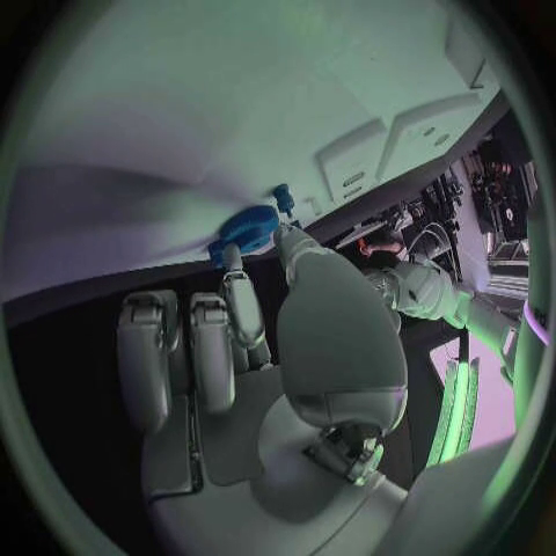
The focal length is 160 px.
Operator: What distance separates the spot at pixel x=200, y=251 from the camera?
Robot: 6.3 in.
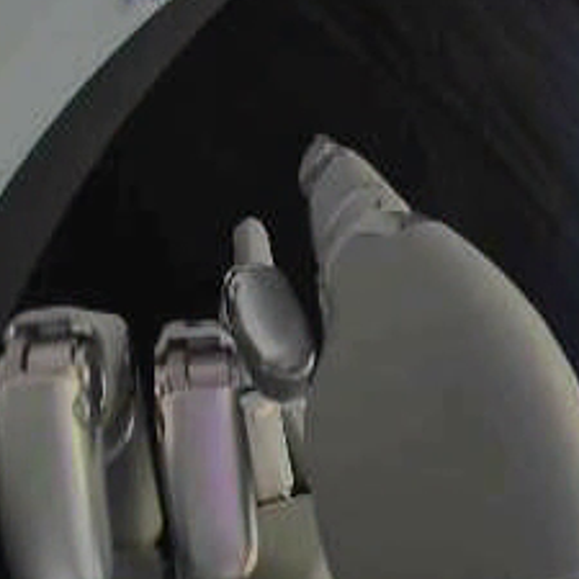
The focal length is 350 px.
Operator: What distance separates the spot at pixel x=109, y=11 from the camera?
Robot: 6.9 in.
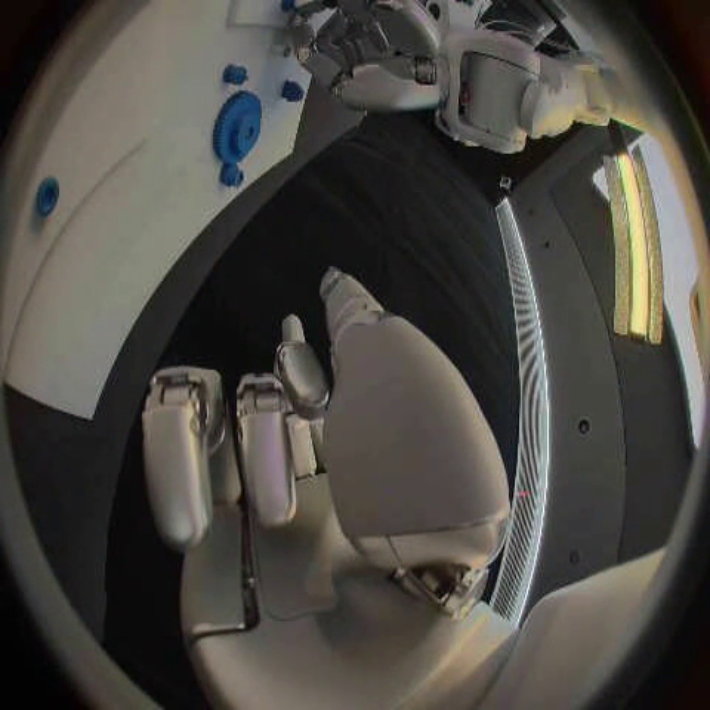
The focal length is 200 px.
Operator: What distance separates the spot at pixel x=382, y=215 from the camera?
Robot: 32.9 in.
